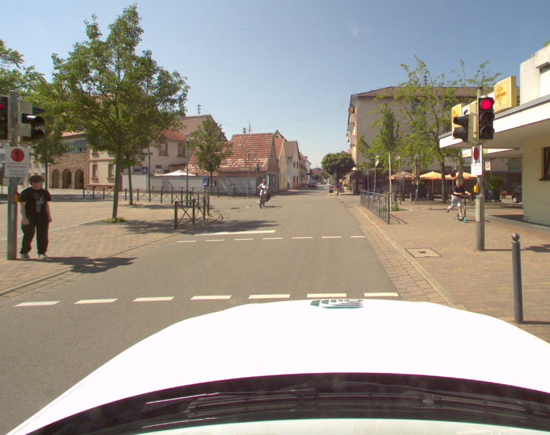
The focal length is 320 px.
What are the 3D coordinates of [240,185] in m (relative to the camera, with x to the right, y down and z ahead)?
(-3.45, -3.43, 35.15)

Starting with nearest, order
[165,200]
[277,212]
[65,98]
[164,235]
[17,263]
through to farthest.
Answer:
[17,263]
[164,235]
[65,98]
[277,212]
[165,200]

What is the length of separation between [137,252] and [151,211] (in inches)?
458

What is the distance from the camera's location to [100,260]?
7.31 m

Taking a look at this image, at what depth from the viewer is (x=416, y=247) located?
667 centimetres

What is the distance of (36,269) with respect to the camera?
6.74 meters

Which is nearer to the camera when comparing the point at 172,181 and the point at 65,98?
the point at 65,98

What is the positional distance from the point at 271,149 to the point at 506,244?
116 feet

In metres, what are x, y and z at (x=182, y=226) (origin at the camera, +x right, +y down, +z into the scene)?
(-3.15, 0.24, 12.29)

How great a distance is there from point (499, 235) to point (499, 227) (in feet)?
4.72

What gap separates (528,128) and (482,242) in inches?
140

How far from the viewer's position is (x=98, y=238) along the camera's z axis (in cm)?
988

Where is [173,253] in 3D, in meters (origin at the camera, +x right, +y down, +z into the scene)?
(-2.09, 0.72, 7.55)

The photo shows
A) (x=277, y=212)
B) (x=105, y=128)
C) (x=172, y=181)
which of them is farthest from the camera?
(x=172, y=181)

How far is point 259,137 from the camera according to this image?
41.3 m

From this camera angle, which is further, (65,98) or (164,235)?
(65,98)

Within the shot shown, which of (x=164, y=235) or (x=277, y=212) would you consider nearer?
(x=164, y=235)

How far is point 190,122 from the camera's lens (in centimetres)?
5103

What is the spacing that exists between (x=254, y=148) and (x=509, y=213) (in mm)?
32611

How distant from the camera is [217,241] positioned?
8.60 m

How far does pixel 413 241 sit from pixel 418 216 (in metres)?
5.22

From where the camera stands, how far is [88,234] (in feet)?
34.9

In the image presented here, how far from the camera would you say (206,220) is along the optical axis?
45.9 ft
